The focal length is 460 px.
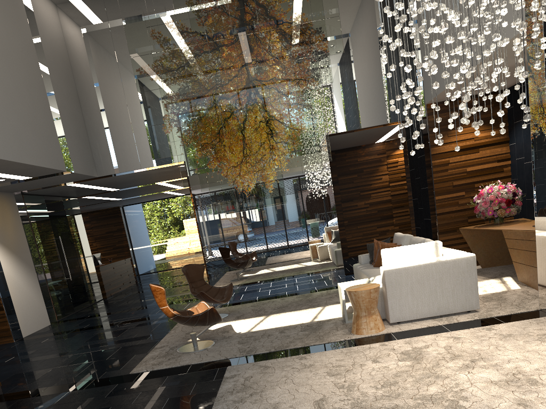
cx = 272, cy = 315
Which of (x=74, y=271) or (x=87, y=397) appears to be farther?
(x=74, y=271)

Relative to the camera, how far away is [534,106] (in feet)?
14.7

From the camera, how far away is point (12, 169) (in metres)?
6.88

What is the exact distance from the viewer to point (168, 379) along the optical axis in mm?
4839

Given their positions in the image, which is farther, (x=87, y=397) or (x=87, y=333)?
(x=87, y=333)

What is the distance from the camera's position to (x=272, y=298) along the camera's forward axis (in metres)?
8.44

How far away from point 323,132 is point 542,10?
18.6 feet

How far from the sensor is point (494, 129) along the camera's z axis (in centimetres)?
757

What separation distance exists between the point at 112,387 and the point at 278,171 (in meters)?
5.07

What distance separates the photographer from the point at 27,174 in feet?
24.9

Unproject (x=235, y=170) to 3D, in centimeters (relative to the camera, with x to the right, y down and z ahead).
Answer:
(-67, -260, 825)

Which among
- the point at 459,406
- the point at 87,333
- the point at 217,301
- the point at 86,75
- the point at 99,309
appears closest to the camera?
the point at 459,406

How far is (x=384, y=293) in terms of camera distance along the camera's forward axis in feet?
17.6

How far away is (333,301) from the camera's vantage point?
724 centimetres

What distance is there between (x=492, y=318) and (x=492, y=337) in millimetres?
723

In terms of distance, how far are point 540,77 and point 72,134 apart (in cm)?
745

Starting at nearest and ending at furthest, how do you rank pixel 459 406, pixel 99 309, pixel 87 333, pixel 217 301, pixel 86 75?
pixel 459 406 < pixel 217 301 < pixel 87 333 < pixel 86 75 < pixel 99 309

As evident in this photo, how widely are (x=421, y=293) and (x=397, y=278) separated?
329mm

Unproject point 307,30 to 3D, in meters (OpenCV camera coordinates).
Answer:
(0.58, -4.79, 7.73)

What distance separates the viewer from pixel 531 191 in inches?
283

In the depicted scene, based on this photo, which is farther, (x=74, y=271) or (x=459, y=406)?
(x=74, y=271)

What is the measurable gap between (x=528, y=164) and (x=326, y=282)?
12.8 ft

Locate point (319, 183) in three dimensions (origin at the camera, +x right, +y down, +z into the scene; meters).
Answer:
(0.93, -2.61, 9.15)
